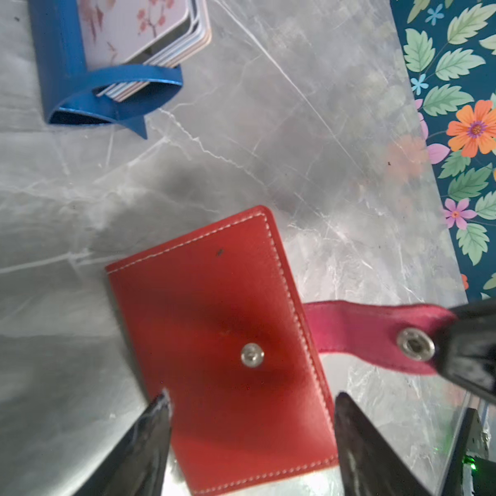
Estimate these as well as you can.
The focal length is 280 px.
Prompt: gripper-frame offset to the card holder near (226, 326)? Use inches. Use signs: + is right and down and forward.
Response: (-0.5, -0.5, 0.8)

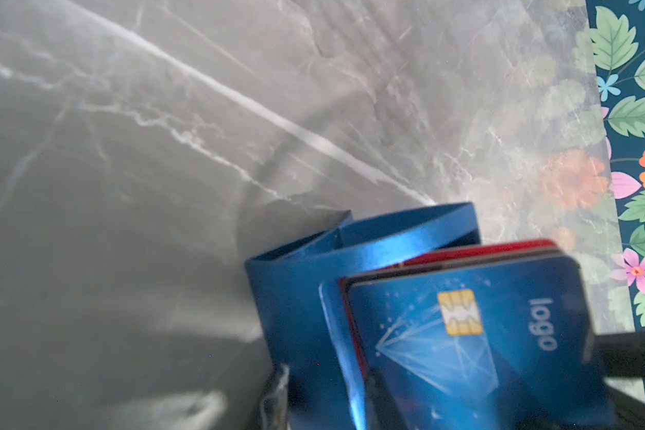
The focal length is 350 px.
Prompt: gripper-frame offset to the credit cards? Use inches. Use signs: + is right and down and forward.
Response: (1.1, -1.1, -0.4)

